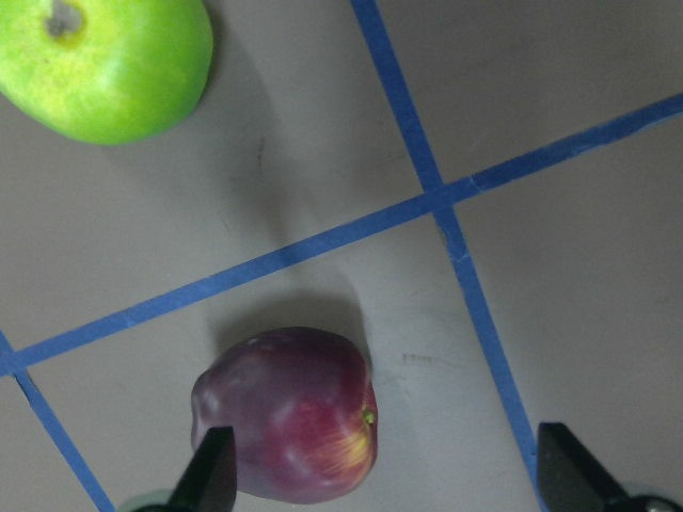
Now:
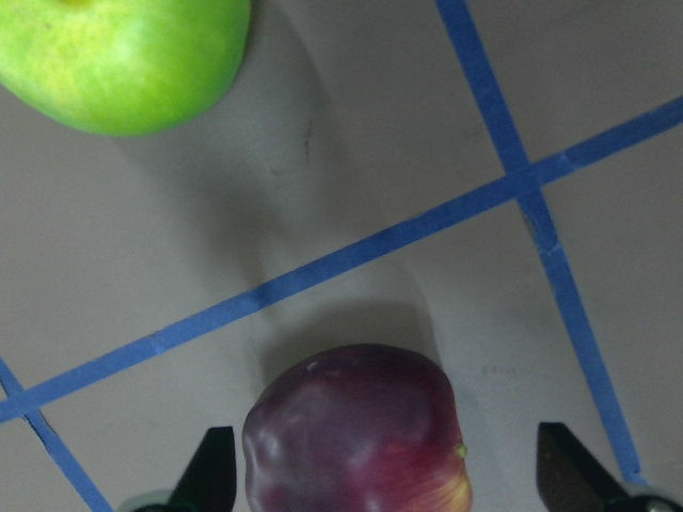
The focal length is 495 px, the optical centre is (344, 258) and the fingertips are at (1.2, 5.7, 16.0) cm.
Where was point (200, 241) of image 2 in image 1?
[168, 233]
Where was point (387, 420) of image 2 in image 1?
[305, 385]
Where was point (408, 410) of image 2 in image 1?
[322, 378]
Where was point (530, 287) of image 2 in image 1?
[444, 288]
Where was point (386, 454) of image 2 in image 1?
[301, 411]
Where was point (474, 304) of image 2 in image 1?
[396, 300]
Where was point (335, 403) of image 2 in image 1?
[266, 371]
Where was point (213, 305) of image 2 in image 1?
[178, 288]
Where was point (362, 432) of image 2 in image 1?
[284, 393]
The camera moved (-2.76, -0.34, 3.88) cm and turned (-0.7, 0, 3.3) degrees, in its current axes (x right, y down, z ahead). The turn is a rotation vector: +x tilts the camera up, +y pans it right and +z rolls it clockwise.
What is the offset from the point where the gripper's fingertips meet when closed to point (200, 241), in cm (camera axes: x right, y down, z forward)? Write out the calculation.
In image 1: (168, 233)
Lens distortion: small
With the camera's turn undone = (168, 233) rotated by (0.7, 0, -3.3) degrees = (167, 237)
Shift in x = 167 - 200 = -33 px
Pixels from centre = 167 - 344 = -177 px
Depth = (focal length * move right - pixels from centre * move ahead) / shift = (495 * (-2.76) - (-177) * 3.88) / (-33) = (-1366.2 - (-686.76)) / (-33) = -679.44 / (-33) = 20.6 cm
Right of the camera = (x - centre x) * depth / focal length = (200 - 344) * 20.6 / 495 = -6.0 cm
Down from the camera = (y - centre y) * depth / focal length = (241 - 258) * 20.6 / 495 = -0.7 cm
From the fingertips = (right, down, depth) - fingertips = (-6.0, -0.7, 20.6) - (1.2, 5.7, 16.0) = (-7.2, -6.4, 4.6) cm
Is that point where the fingertips would close? no
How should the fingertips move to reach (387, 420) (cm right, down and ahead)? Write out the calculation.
In image 1: (305, 385)
Lens distortion: small
With the camera's turn undone = (305, 385) rotated by (0.7, 0, -3.3) degrees = (312, 381)
Shift in x = 312 - 387 = -75 px
Pixels from centre = 312 - 344 = -32 px
Depth = (focal length * move right - pixels from centre * move ahead) / shift = (495 * (-2.76) - (-32) * 3.88) / (-75) = (-1366.2 - (-124.16)) / (-75) = -1242.04 / (-75) = 16.6 cm
Right of the camera = (x - centre x) * depth / focal length = (387 - 344) * 16.6 / 495 = 1.4 cm
Down from the camera = (y - centre y) * depth / focal length = (420 - 258) * 16.6 / 495 = 5.4 cm
From the fingertips = (right, down, depth) - fingertips = (1.4, 5.4, 16.6) - (1.2, 5.7, 16.0) = (0.2, -0.3, 0.6) cm
Is that point where the fingertips would close? maybe
